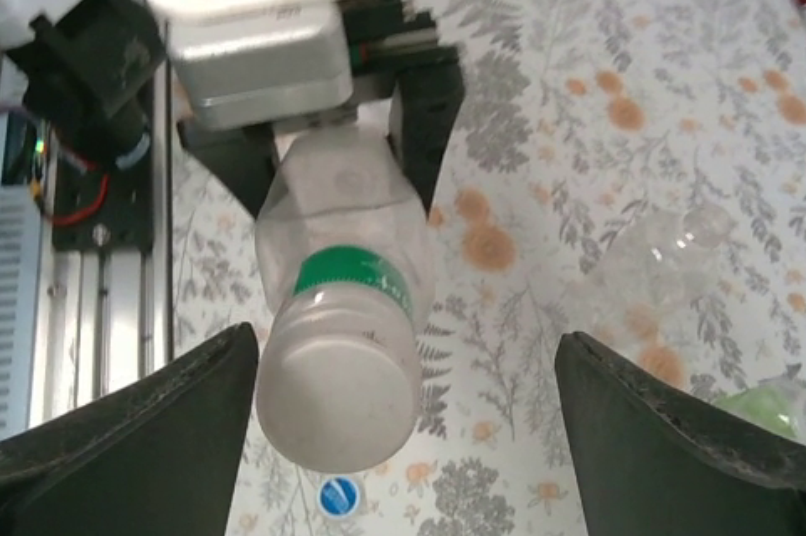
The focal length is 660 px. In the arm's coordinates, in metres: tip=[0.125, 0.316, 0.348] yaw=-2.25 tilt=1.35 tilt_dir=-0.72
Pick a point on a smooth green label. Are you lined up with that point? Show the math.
Smooth green label: at (344, 262)
Where the gripper would land if lowered straight down: (399, 353)
Offset right in the image ≈ -0.012 m
Offset up in the image ≈ 0.034 m
Image right, in the arm's axes = (cos(yaw), sin(yaw)) = (cos(-2.25), sin(-2.25)) = (-0.628, -0.778)
Image up, in the arm's axes = (-sin(yaw), cos(yaw)) = (0.778, -0.628)
Move = offset right × image right + offset up × image up = -0.012 × (-0.628, -0.778) + 0.034 × (0.778, -0.628) = (0.034, -0.012) m
Goal = tip + move = (0.125, 0.316) + (0.034, -0.012) = (0.159, 0.304) m
Distance to move = √(0.034² + (-0.012)²) = 0.036 m
Lined up (within 0.02 m)? 0.036 ≥ 0.02, so no
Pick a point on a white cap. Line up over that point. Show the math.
White cap: at (335, 396)
Where the gripper would land if lowered straight down: (399, 353)
Offset right in the image ≈ -0.014 m
Offset up in the image ≈ -0.008 m
Image right, in the arm's axes = (cos(yaw), sin(yaw)) = (cos(-2.25), sin(-2.25)) = (-0.628, -0.778)
Image up, in the arm's axes = (-sin(yaw), cos(yaw)) = (0.778, -0.628)
Move = offset right × image right + offset up × image up = -0.014 × (-0.628, -0.778) + (-0.008) × (0.778, -0.628) = (0.003, 0.016) m
Goal = tip + move = (0.125, 0.316) + (0.003, 0.016) = (0.128, 0.332) m
Distance to move = √(0.003² + 0.016²) = 0.016 m
Already lined up (within 0.02 m)? 0.016 < 0.02, so yes
